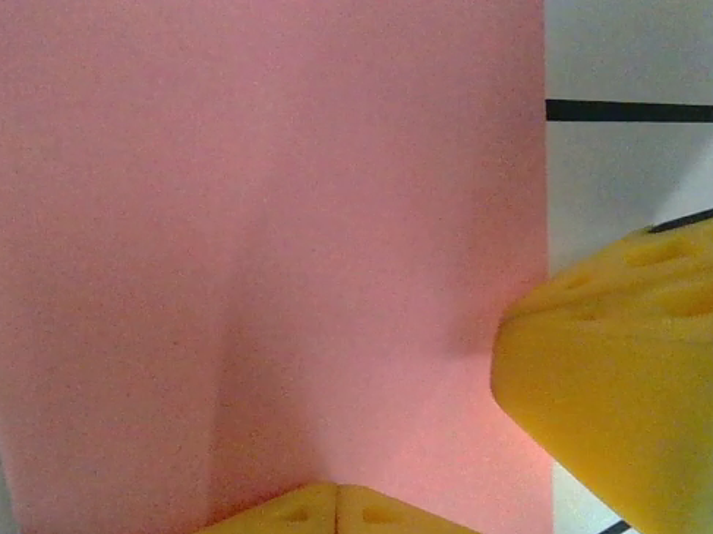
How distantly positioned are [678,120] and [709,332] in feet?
0.28

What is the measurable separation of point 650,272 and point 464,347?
0.03 meters

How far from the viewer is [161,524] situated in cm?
7.6

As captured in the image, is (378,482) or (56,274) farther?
(378,482)

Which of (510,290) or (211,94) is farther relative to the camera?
(510,290)

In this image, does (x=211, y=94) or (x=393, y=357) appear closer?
(x=211, y=94)

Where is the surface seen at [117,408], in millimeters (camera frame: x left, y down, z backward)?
(31, 18, -72)

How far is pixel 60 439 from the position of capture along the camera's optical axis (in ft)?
0.22

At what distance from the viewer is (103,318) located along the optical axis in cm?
7.0

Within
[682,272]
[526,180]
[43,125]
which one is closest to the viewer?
[43,125]

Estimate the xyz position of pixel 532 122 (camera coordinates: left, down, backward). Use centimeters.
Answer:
(-3.2, -2.7, -11.1)

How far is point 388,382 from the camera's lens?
97 mm

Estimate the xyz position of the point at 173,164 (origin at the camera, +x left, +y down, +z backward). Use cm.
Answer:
(2.3, -1.3, -7.3)

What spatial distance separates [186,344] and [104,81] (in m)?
0.03

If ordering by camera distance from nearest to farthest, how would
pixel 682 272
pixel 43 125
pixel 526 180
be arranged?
pixel 43 125
pixel 682 272
pixel 526 180

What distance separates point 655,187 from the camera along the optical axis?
137 mm

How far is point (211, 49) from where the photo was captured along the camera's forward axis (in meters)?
0.07

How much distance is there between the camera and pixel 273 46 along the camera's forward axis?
3.14 inches

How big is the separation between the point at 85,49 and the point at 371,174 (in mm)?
43

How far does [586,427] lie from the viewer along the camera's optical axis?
8.4cm

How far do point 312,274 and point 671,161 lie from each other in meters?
0.10

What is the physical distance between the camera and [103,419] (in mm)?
71

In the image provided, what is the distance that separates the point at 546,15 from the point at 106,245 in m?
0.09
